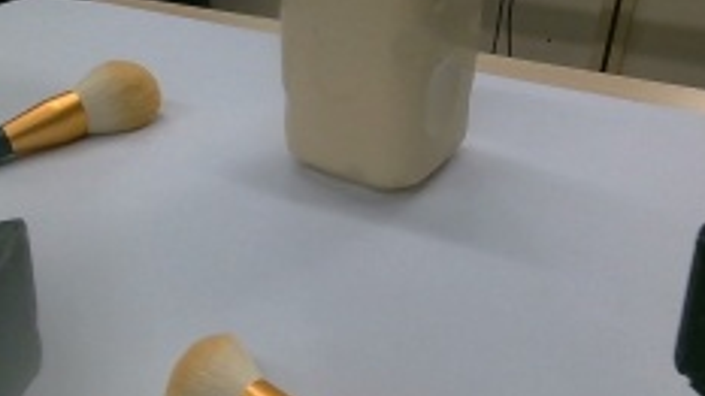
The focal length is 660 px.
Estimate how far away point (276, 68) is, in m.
0.489
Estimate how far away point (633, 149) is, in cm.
36.7
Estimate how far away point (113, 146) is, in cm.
38.7
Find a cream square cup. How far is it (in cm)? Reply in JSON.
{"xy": [382, 58], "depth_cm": 29.1}
